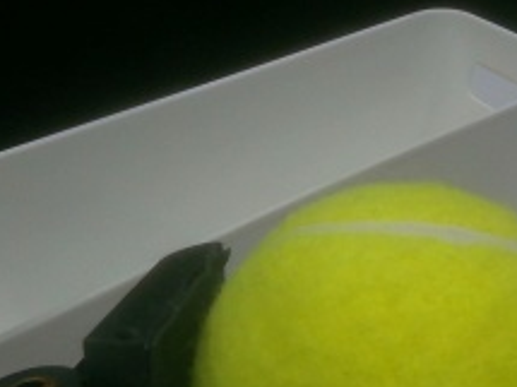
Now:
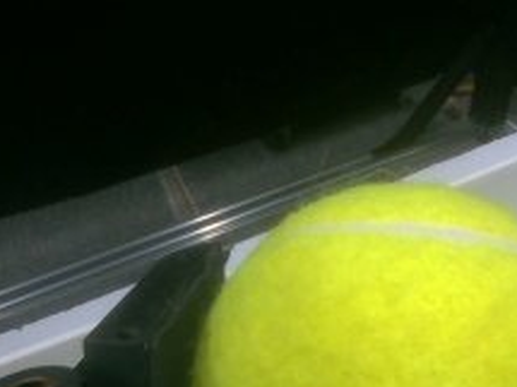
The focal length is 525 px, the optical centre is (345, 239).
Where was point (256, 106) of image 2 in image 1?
hidden
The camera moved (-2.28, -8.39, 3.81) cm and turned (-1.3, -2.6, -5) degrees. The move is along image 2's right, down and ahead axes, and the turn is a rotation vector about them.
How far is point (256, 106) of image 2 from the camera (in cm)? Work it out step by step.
Same point in image 1: hidden, so can't triangulate
Depth by eye: about 126.8 cm
